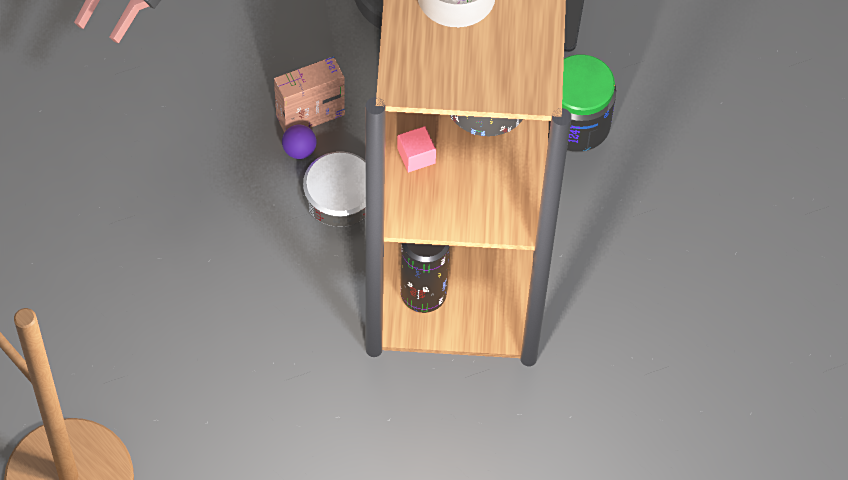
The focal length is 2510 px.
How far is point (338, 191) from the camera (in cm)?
288.3
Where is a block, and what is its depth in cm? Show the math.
Location: (416, 149)
Opposite edges: (410, 131), (422, 167)
Size in pixels = sqrt((422 - 410)^2 + (167 - 131)^2) = 38 px
Actual size: about 4.0 cm
Depth = focal length * actual size / size in pixels = 2510 * 4.0 / 38 = 264.2 cm
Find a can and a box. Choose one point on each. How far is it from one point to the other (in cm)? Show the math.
Can: at (424, 276), depth: about 275.7 cm
Box: at (310, 95), depth: about 289.7 cm
Difference in the image plane: about 24.5 cm
Depth difference = 289.7 - 275.7 = 14.0 cm
Straight-line distance = sqrt(difference in the image plane^2 + depth difference^2) = sqrt(24.5^2 + 14.0^2) = 28.2 cm
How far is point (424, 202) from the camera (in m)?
2.607
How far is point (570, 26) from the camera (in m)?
3.025
